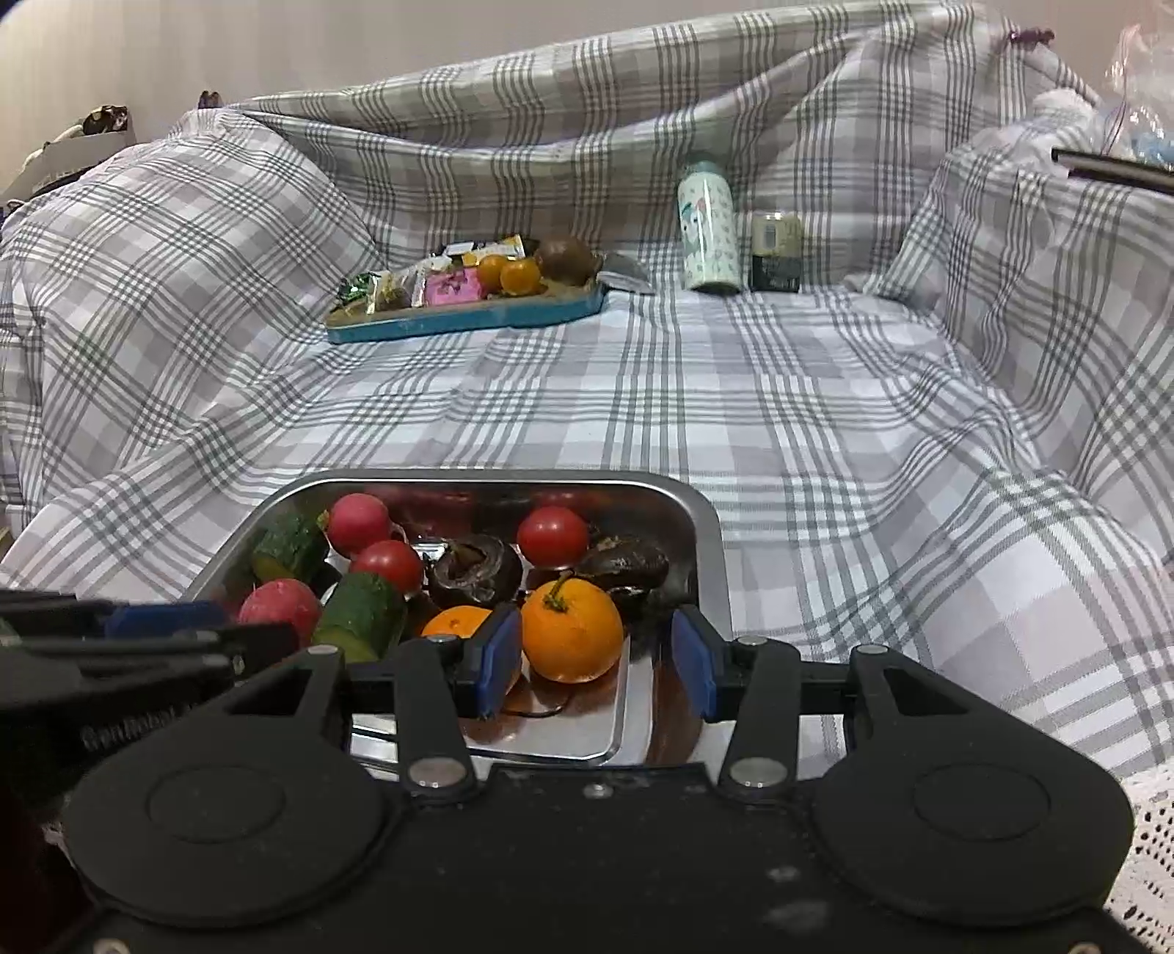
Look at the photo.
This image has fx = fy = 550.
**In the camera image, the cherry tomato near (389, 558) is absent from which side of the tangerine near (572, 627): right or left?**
right

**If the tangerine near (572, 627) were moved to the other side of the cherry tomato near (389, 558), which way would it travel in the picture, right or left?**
left

